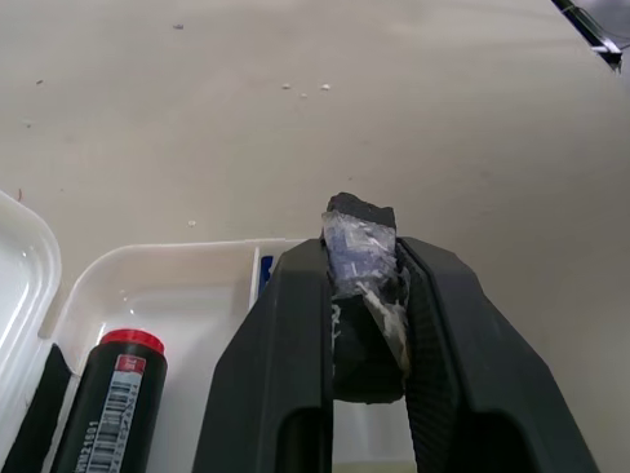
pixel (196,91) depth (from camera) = 223 mm
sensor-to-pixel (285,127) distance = 204 mm
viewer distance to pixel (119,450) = 113 mm
